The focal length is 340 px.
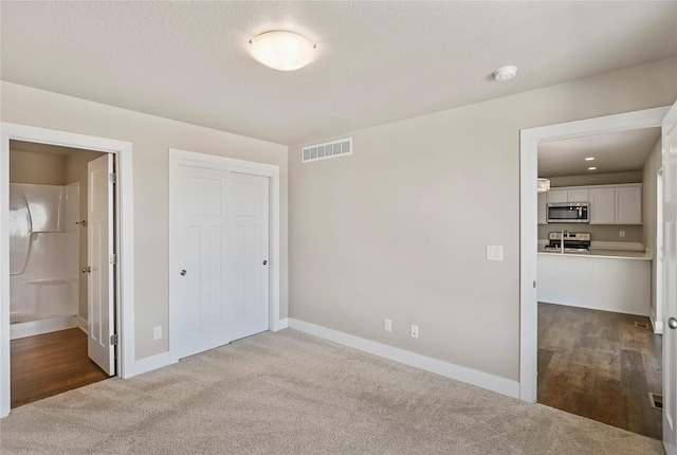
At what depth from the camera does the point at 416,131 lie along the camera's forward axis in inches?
132

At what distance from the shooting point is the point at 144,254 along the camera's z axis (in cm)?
327

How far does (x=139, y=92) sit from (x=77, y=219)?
3.04m

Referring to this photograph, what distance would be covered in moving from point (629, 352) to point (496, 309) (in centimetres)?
208

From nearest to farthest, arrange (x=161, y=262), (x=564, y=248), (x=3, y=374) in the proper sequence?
(x=3, y=374), (x=161, y=262), (x=564, y=248)

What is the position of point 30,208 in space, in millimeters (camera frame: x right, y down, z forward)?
(-4268, -256, 4754)

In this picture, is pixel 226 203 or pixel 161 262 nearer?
pixel 161 262

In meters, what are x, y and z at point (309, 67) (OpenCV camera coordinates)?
(-0.19, -1.06, 2.28)

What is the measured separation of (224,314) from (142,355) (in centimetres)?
95

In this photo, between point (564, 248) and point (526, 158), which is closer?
point (526, 158)

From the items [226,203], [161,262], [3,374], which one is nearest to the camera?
[3,374]

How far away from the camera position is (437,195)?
324 cm

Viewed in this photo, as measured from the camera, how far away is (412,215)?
135 inches

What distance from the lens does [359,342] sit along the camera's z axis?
12.7 ft

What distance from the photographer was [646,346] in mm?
3881

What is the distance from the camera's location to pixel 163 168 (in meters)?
3.39

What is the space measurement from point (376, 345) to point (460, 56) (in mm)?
2853

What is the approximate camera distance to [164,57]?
2.13m

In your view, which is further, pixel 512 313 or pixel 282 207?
pixel 282 207

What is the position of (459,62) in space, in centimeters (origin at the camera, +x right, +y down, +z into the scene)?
(78, -106, 222)

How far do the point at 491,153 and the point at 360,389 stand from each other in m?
2.29

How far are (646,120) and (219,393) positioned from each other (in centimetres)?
373

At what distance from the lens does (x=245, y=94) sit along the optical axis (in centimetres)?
276
